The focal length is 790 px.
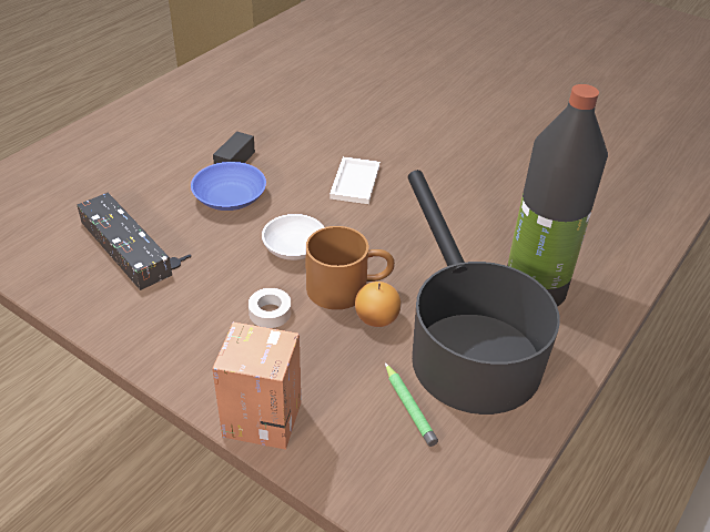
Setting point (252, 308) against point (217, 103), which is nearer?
point (252, 308)

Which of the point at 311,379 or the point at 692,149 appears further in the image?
the point at 692,149

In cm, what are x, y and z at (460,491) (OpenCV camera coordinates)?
(11.6, 24.7, 86.3)

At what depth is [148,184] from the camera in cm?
125.5

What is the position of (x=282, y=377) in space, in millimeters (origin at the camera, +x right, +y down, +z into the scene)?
(-75, 115, 817)

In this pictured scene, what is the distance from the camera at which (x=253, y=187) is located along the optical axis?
4.073ft

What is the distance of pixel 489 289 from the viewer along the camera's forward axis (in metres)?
1.02

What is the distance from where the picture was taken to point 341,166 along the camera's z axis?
128.8cm

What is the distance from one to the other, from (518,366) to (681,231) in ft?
1.58

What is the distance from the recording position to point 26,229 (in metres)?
1.17

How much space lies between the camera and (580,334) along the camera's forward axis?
1.04 m

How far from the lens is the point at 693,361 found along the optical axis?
2.09 m

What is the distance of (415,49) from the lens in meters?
1.62

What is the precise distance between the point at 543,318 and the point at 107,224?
2.021 feet

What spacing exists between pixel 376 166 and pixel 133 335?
490 mm

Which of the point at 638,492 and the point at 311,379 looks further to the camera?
the point at 638,492

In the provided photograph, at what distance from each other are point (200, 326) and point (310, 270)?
0.16m
